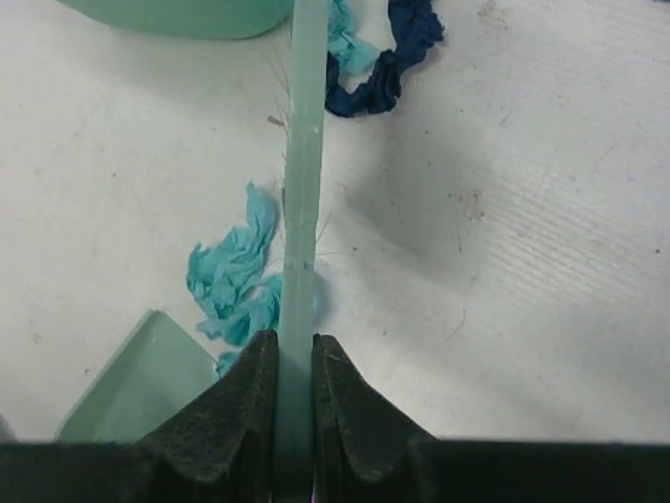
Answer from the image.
What's the spatial distance between the spot at pixel (475, 338) and the spot at pixel (235, 313) in inches?
5.2 inches
What's the spatial distance between the spot at pixel (552, 244) and the spot at pixel (180, 316) in inches?
8.5 inches
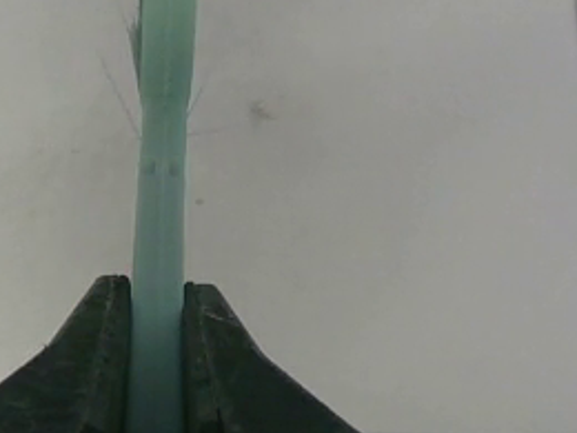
What's the spatial distance between the spot at pixel (353, 214) and the spot at pixel (358, 58) in inches?
3.0 inches
What's the spatial distance between the spot at pixel (211, 218) and the spot at pixel (5, 238) in inches?
3.8 inches
